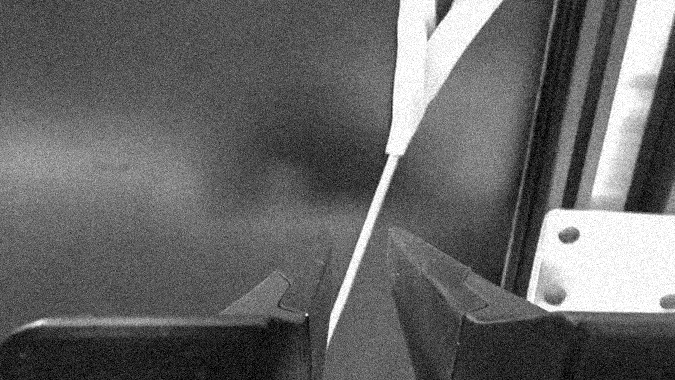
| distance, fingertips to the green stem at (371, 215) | 6.1 centimetres |
